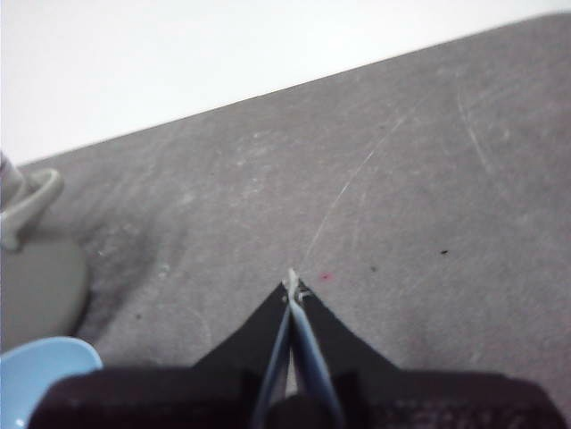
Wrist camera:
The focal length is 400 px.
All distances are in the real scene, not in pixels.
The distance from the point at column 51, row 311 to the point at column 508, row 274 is 12.7 in.
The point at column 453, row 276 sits 10.8 in from the camera.
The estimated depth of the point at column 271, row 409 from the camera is 2.9 in.
